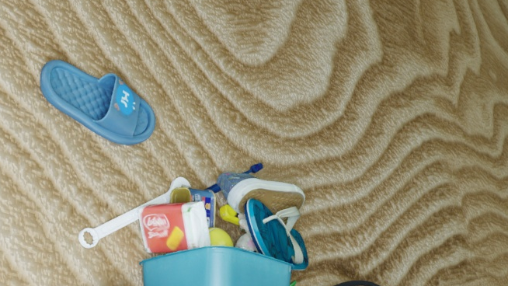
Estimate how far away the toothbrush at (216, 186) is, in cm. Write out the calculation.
Opposite edges: (210, 190), (263, 164)
True size across the line of sight ~ 11.0 cm
Apparent size = sqrt((263 - 210)**2 + (190 - 164)**2) = 59 px
Focal length ~ 710 px
Depth = focal length * true size / apparent size = 710 * 11.0 / 59 = 132.4 cm
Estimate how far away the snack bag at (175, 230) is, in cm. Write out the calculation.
Opposite edges: (140, 227), (209, 227)
True size across the line of sight ~ 10.6 cm
Apparent size = 209 - 140 = 69 px
Depth = focal length * true size / apparent size = 710 * 10.6 / 69 = 109.1 cm
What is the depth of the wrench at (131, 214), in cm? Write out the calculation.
Opposite edges: (79, 243), (189, 182)
True size across the line of sight ~ 20.0 cm
Apparent size = sqrt((189 - 79)**2 + (243 - 182)**2) = 126 px
Depth = focal length * true size / apparent size = 710 * 20.0 / 126 = 112.7 cm
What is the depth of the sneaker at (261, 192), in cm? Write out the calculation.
Opposite edges: (221, 191), (305, 197)
True size across the line of sight ~ 15.8 cm
Apparent size = sqrt((305 - 221)**2 + (197 - 191)**2) = 84 px
Depth = focal length * true size / apparent size = 710 * 15.8 / 84 = 133.5 cm
